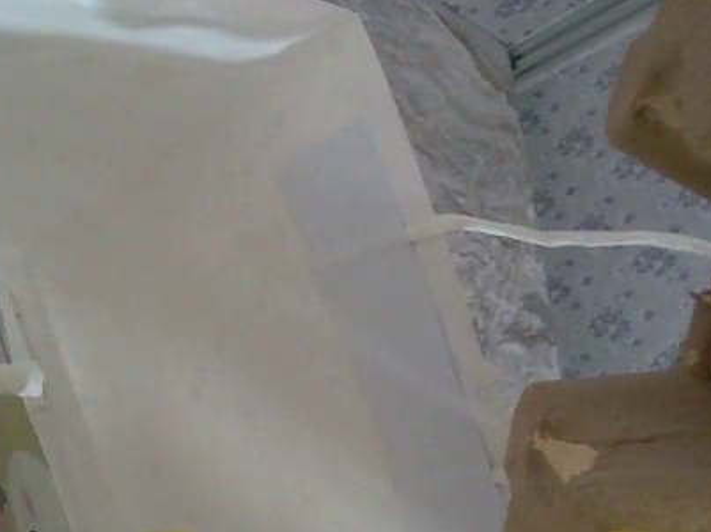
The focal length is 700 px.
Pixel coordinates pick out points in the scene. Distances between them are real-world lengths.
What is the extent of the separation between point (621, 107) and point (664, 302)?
0.694 m

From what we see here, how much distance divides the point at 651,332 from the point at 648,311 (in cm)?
2.4

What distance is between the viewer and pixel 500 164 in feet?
2.532

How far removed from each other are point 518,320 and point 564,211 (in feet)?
0.691

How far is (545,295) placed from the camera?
2.485 feet

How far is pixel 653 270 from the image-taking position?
75.9 centimetres

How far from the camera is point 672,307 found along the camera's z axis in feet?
2.413

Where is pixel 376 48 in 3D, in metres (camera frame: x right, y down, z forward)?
(0.021, -0.203, 0.667)

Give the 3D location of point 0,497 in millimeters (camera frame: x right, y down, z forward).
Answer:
(-61, 40, 119)

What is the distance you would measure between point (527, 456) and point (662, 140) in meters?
0.061

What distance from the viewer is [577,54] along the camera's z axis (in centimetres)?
86.9

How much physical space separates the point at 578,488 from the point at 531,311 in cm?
64.2

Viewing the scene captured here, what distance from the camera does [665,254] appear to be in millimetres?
751

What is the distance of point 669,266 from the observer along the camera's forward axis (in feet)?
2.450

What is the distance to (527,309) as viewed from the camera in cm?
72.6

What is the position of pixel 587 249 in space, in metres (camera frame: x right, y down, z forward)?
(0.277, -0.020, 0.821)

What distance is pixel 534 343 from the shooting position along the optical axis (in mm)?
716
